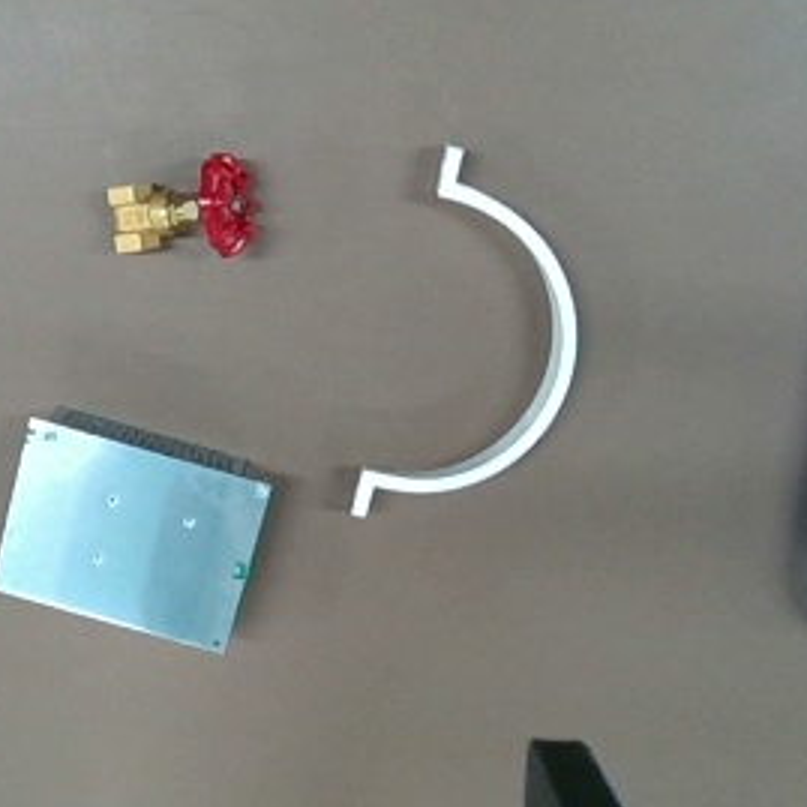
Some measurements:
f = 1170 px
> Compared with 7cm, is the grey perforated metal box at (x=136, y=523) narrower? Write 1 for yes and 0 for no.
0
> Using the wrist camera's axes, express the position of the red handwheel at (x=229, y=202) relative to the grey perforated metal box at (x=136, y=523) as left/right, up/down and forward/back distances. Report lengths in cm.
right 4.9, up 16.2, back 3.6
